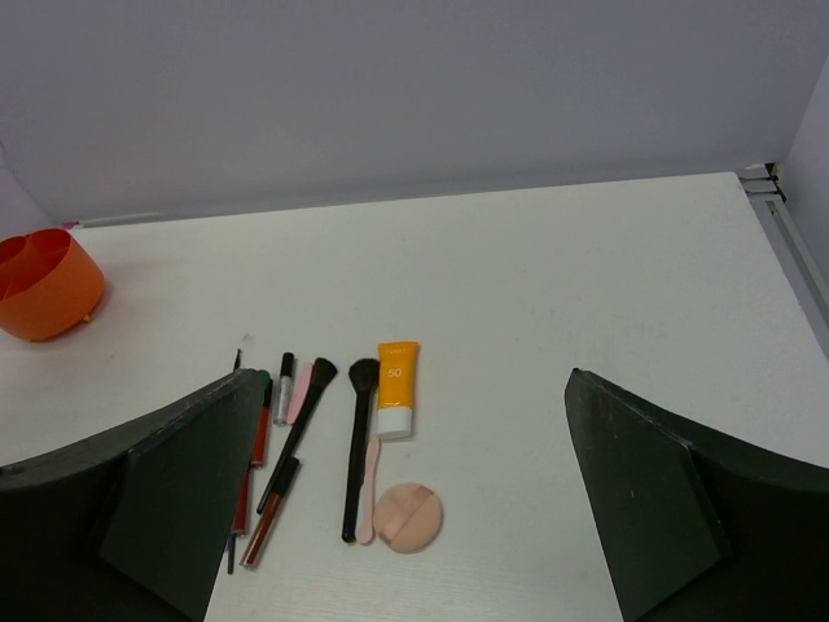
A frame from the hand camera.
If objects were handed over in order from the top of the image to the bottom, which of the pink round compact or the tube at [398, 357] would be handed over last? the pink round compact
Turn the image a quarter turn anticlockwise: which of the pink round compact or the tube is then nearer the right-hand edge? the pink round compact
